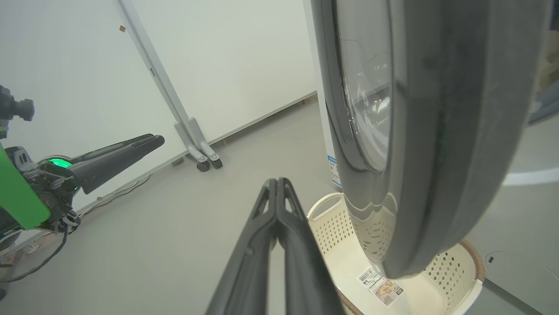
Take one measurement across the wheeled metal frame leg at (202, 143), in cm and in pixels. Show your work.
Actual size ≈ 28.9 cm
Edges: (187, 120), (218, 167)
Size in the image = √((218 − 187)² + (167 − 120)²) = 56 px
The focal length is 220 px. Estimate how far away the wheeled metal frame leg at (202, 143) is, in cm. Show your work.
Depth = focal length × actual size ÷ size in the image = 220 × 28.9 ÷ 56 = 113.5 cm
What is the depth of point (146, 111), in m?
0.994
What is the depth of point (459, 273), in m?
0.373
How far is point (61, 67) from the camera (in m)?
0.765
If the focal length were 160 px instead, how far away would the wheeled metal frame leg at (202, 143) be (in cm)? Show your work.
Depth = focal length × actual size ÷ size in the image = 160 × 28.9 ÷ 56 = 82.6 cm
